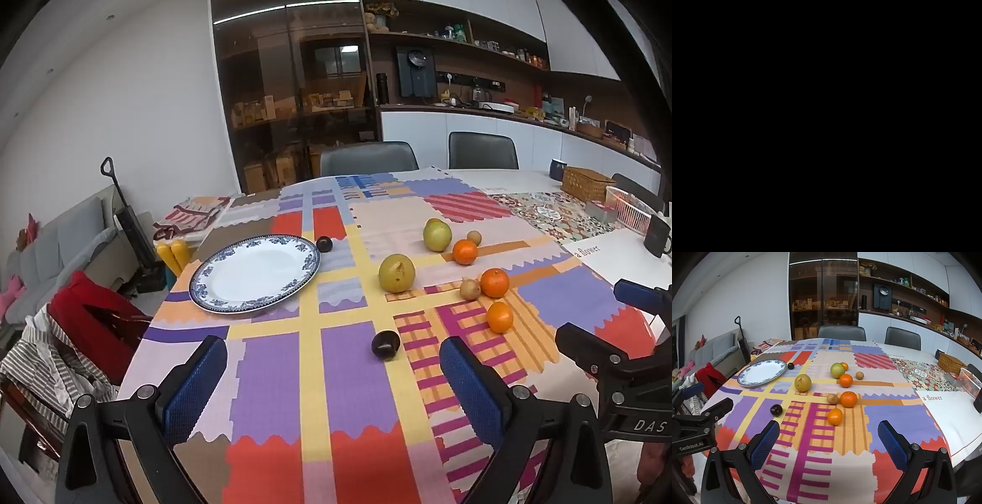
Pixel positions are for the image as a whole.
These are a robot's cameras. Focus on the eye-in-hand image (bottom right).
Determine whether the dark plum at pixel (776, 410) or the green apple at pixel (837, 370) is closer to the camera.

The dark plum

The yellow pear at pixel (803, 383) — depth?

31.3 centimetres

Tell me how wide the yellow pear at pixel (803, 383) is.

4.7 centimetres

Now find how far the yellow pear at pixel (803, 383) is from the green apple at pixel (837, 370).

12.0 centimetres

